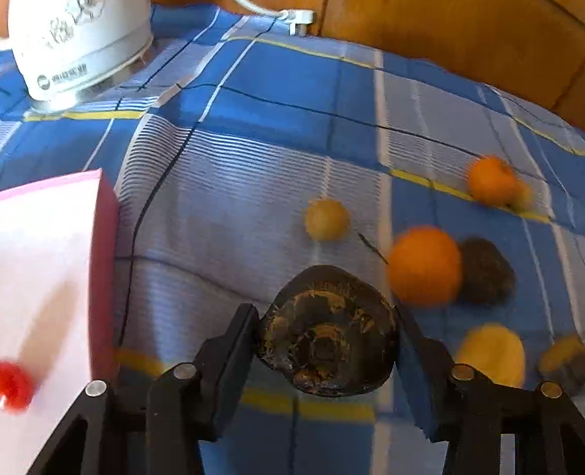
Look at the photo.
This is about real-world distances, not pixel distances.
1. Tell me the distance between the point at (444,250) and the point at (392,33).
32.9 cm
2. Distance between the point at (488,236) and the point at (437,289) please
9.4 cm
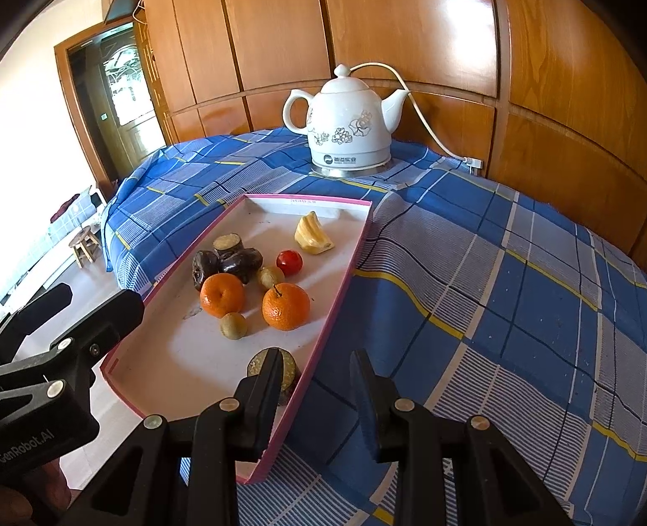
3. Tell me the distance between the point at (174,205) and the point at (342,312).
44.0 cm
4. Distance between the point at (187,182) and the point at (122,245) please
23.7 cm
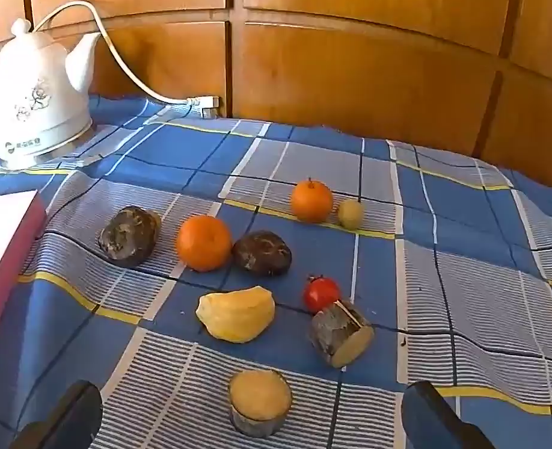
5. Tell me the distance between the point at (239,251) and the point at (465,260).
21.2 cm
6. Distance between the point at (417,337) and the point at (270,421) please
13.1 cm
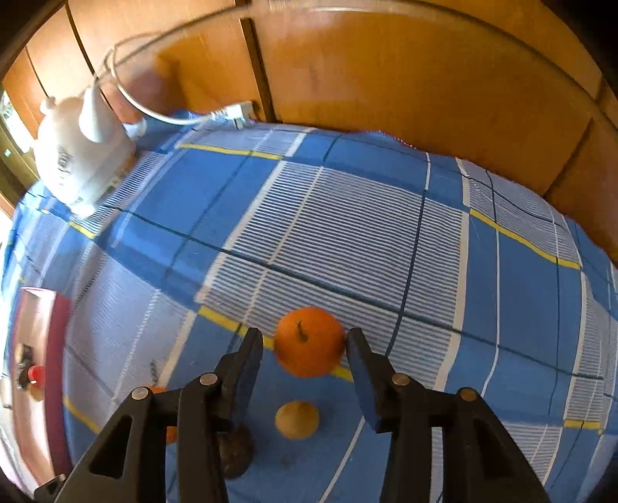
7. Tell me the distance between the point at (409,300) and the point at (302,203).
11.0 cm
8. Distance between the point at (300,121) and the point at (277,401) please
29.8 cm
